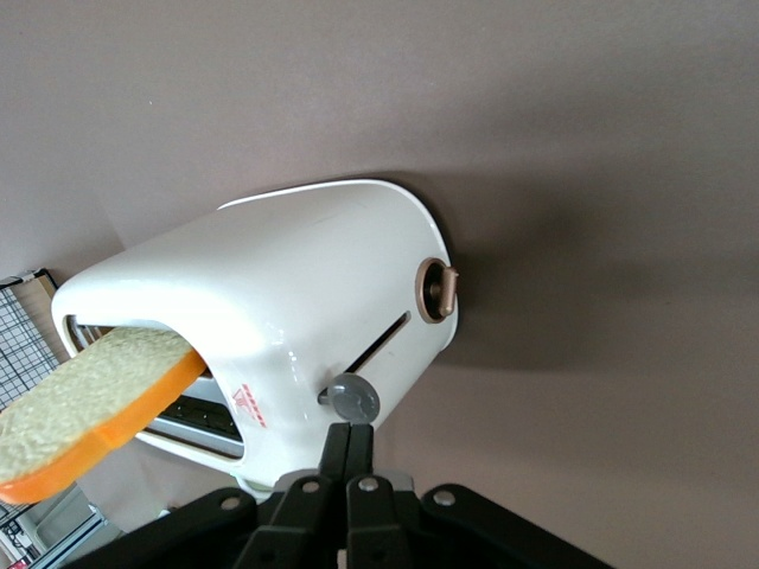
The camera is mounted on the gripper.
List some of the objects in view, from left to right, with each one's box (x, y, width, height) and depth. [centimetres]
bread slice: [0, 327, 205, 177], 22.1 cm
white toaster: [52, 180, 406, 307], 19.8 cm

